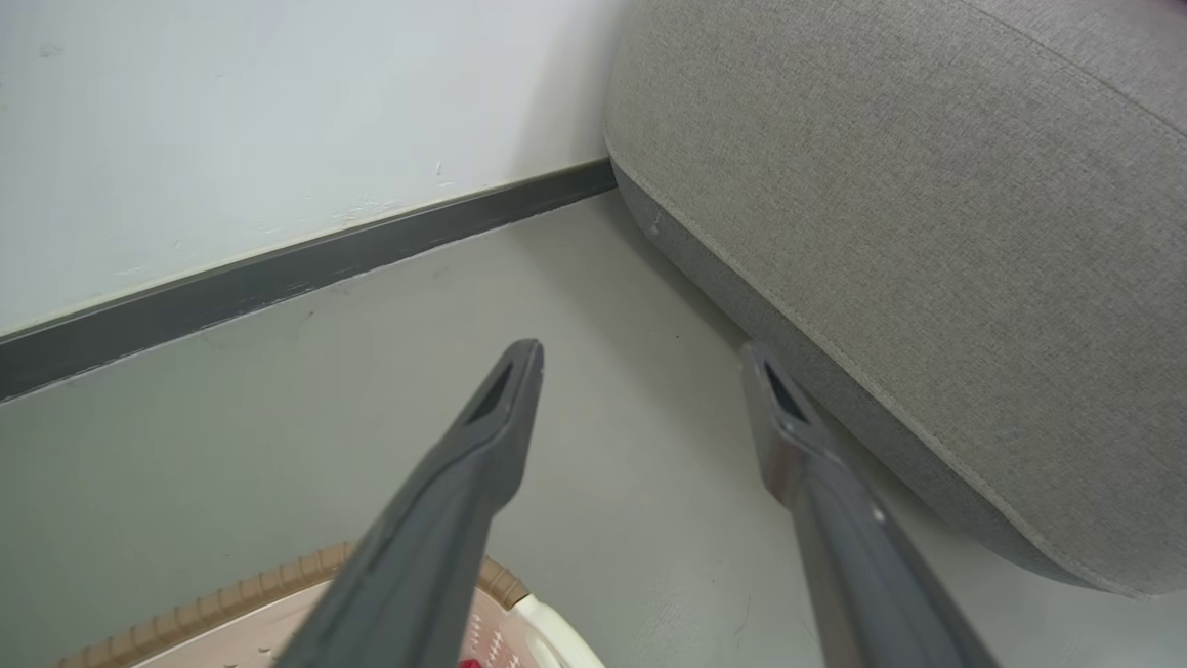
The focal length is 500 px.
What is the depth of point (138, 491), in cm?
29.8
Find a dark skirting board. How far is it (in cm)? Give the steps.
Position in the image: (286, 276)
Endpoints: (282, 248), (298, 295)
Apparent size = √((298 − 282)² + (295 − 248)²) = 50 px
True size ≈ 4.2 cm
Distance = focal length × true size ÷ apparent size = 500 × 4.2 ÷ 50 = 42.0 cm
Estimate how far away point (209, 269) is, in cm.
36.5
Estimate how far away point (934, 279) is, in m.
0.293
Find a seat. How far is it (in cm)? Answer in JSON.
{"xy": [951, 204], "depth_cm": 27.3}
